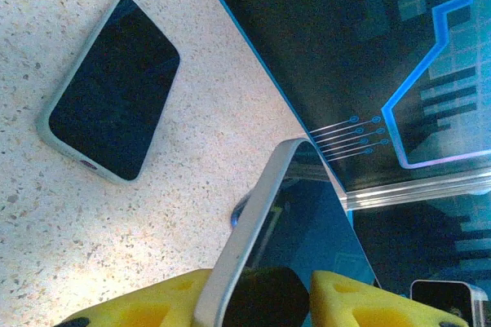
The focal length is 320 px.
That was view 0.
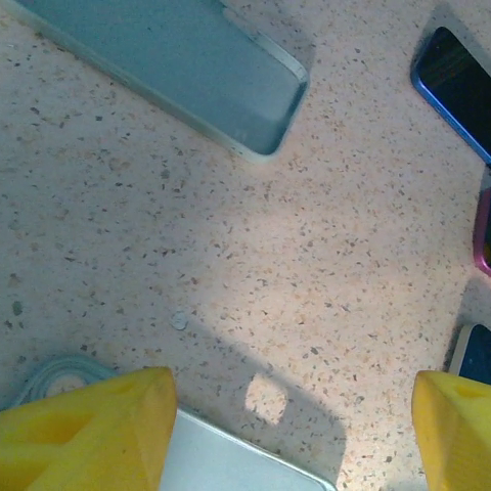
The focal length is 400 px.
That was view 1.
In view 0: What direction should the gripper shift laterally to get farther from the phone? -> right
